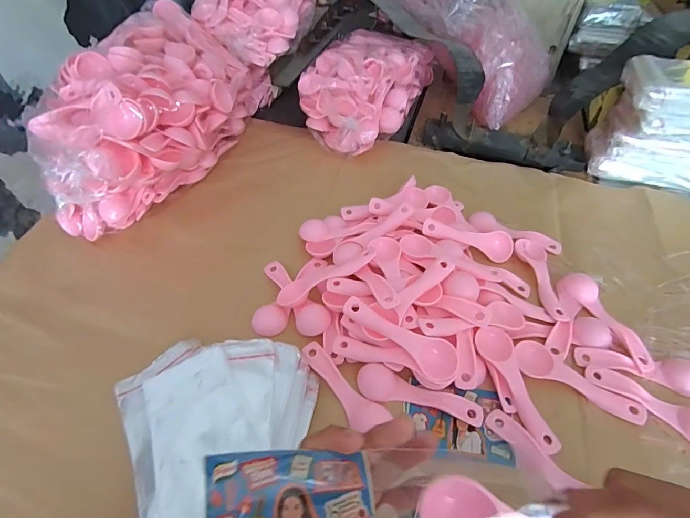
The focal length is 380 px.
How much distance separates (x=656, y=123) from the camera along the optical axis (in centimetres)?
47.5

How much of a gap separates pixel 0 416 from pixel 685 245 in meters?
0.76

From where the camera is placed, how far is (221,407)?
321 mm

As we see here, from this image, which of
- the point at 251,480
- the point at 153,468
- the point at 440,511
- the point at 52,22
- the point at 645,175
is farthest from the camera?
the point at 52,22

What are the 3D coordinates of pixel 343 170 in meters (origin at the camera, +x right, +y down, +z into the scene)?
(-0.003, -0.132, 0.564)

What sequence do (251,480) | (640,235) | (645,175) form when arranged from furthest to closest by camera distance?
(645,175), (640,235), (251,480)

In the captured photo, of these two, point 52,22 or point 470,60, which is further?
point 52,22

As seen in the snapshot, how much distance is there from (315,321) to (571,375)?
24.4 cm

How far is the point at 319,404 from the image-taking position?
33.3 cm

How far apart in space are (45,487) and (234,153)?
0.44 metres

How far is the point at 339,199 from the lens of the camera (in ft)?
1.77

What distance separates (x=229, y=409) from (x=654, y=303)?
44.5 cm

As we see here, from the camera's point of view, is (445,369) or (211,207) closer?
(445,369)

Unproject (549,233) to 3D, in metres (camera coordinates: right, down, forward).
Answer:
(0.256, -0.032, 0.472)

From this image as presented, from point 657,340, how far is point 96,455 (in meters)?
0.54

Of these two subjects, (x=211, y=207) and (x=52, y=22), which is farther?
(x=52, y=22)

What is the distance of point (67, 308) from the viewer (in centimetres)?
40.3

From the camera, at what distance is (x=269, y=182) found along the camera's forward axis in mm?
551

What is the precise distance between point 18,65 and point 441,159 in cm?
98.5

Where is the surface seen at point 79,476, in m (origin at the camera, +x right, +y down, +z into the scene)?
(-0.234, 0.192, 0.333)

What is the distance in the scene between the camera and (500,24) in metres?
0.58

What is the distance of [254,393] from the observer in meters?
0.33

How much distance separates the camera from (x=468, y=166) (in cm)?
56.5
